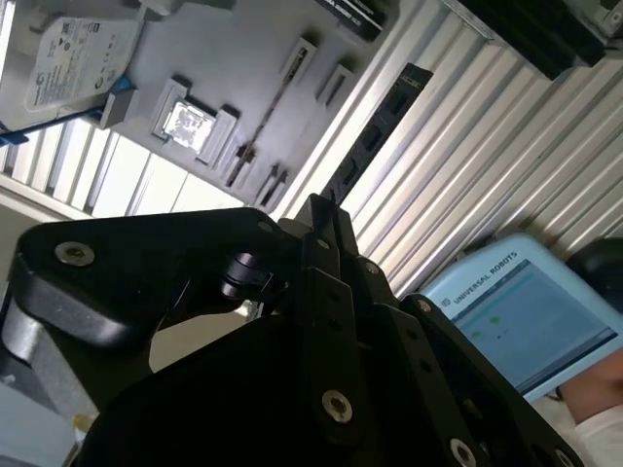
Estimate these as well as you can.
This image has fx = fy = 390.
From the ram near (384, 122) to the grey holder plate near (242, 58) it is 222 mm.
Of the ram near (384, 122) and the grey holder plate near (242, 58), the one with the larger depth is the grey holder plate.
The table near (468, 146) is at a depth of 358 mm.
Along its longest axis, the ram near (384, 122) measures 58 mm.
